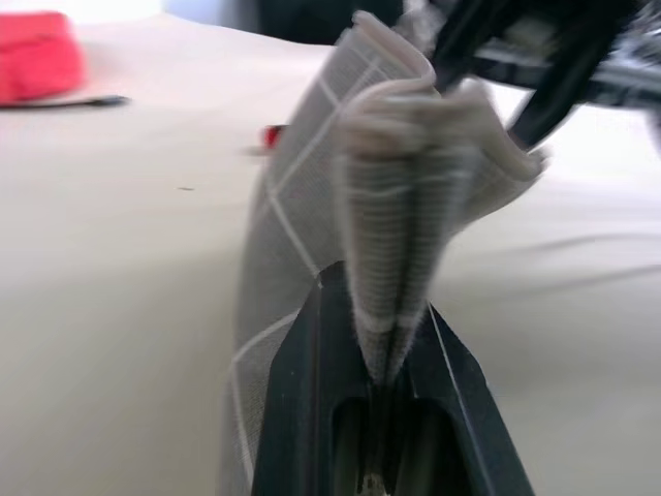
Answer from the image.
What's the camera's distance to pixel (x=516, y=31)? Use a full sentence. Seen from the camera, pixel (x=516, y=31) lies at a depth of 14.6cm.
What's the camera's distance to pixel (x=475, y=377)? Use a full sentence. Seen from the camera, pixel (x=475, y=377) lies at a depth of 6.1cm.
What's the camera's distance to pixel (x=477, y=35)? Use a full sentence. Seen from the camera, pixel (x=477, y=35) lies at a depth of 14.8cm.
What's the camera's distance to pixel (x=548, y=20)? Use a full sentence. Seen from the camera, pixel (x=548, y=20) lies at a depth of 13.9cm.
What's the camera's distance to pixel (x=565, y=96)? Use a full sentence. Seen from the camera, pixel (x=565, y=96) lies at a depth of 13.3cm.
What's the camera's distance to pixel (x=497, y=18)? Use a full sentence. Seen from the camera, pixel (x=497, y=18) lies at a depth of 14.4cm.
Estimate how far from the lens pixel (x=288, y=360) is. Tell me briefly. The photo places pixel (x=288, y=360) at a depth of 6.2cm.
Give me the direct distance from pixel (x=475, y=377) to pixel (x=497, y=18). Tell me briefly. distance from pixel (x=475, y=377) to pixel (x=497, y=18) is roughly 13.7cm
